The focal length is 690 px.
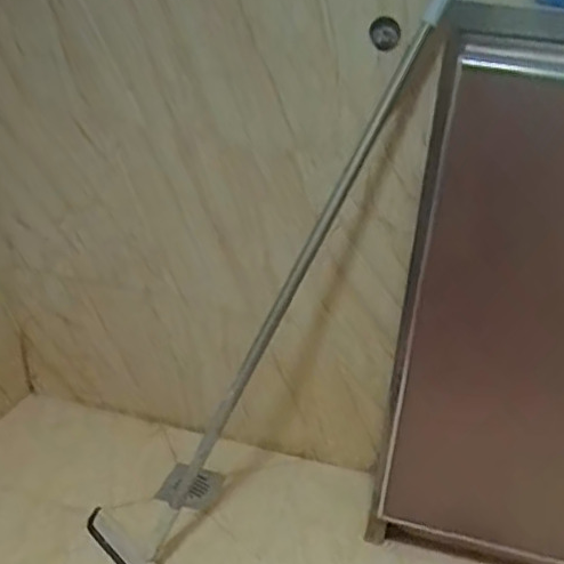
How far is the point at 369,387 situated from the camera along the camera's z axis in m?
1.196

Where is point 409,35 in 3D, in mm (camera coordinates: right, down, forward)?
(171, -328, 936)

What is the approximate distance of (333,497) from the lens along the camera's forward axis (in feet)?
3.856

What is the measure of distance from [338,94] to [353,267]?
262 millimetres

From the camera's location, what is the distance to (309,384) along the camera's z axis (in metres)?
1.214

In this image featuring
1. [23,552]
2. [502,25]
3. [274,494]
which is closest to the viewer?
[502,25]

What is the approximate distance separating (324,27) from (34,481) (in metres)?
0.871

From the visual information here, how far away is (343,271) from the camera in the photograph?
1088 mm

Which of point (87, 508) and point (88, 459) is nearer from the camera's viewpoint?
point (87, 508)

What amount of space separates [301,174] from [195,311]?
34.2 centimetres

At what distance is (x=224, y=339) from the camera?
1.235 meters

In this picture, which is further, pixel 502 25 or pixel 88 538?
pixel 88 538

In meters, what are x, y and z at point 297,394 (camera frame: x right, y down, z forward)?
(0.028, 0.202, 1.228)

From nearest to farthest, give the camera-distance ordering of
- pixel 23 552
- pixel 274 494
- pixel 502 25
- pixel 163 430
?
pixel 502 25, pixel 23 552, pixel 274 494, pixel 163 430

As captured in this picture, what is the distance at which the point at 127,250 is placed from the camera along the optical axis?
4.029 feet

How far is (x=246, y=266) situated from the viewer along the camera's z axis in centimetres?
115.3

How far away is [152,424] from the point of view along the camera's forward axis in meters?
1.333

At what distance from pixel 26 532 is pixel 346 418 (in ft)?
1.813

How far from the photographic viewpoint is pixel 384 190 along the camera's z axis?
1028 millimetres

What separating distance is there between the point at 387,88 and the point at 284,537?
696mm

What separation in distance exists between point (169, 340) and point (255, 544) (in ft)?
1.338

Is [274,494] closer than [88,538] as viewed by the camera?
No

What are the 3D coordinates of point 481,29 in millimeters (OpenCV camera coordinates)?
(211, -267, 739)
